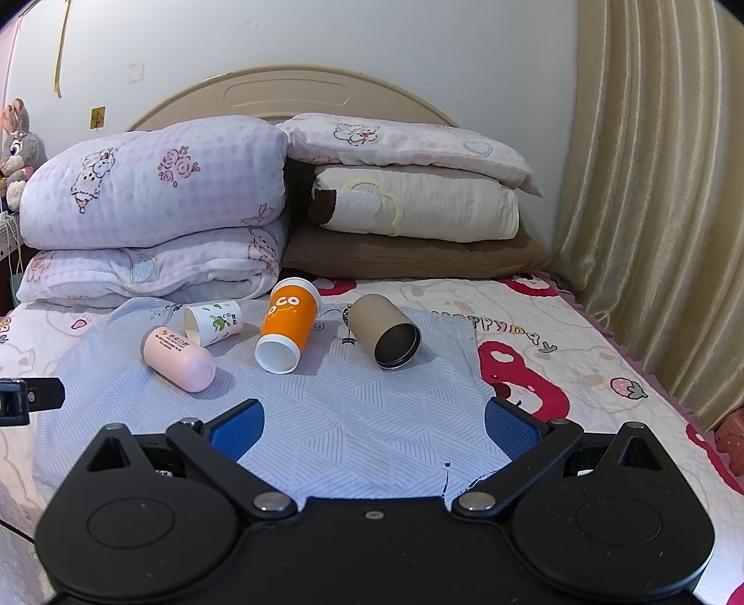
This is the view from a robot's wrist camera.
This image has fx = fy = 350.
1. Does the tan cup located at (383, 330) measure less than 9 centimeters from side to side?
Yes.
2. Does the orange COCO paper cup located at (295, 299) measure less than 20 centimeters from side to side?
Yes.
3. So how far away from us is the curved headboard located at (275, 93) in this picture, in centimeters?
89.9 centimeters.
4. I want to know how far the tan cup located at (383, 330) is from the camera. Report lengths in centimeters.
45.7 centimeters.
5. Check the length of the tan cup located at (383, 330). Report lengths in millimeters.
120 millimeters.
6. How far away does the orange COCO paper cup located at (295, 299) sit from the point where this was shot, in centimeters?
49.6 centimeters.
